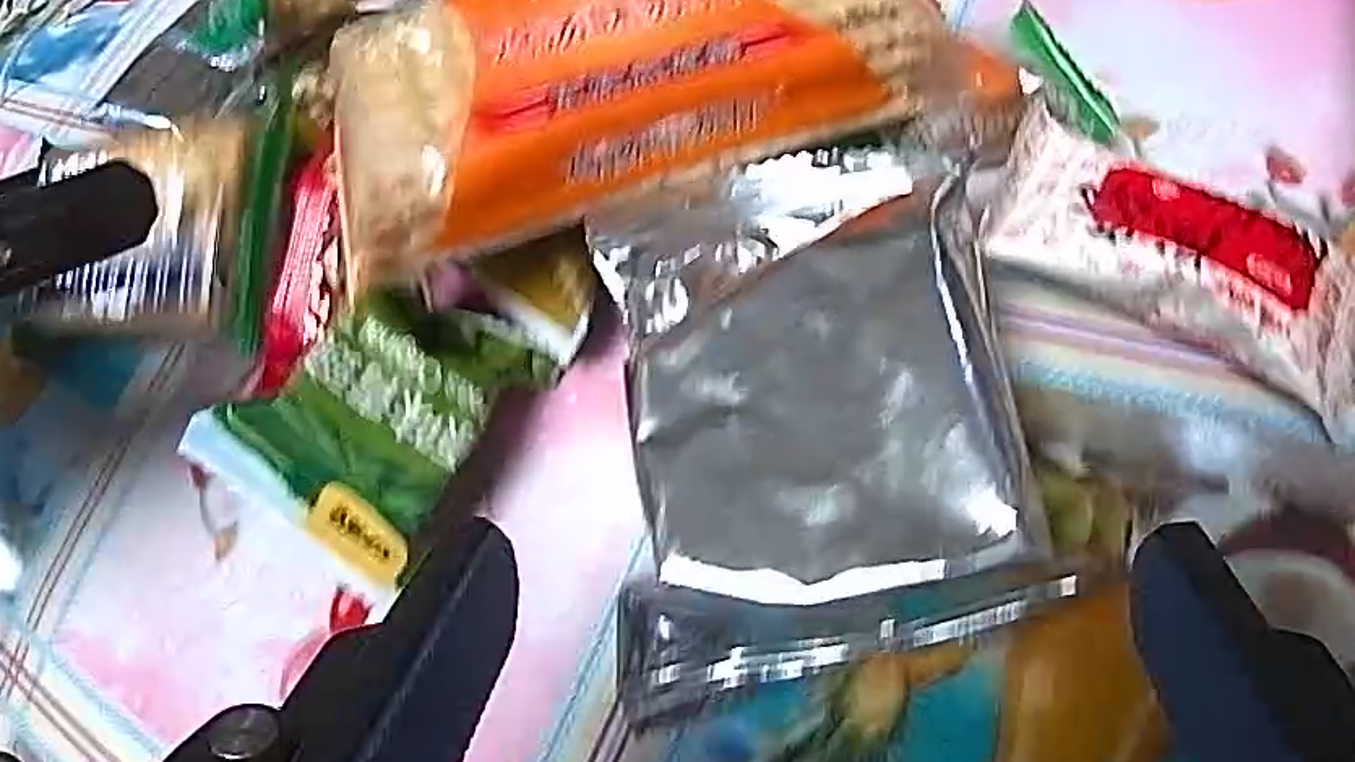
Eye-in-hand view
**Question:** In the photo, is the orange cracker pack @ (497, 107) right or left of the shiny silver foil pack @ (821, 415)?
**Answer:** left

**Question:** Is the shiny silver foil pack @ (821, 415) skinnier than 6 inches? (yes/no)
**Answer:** yes

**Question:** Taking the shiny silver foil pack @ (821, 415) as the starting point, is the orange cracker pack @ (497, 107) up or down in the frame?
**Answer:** up

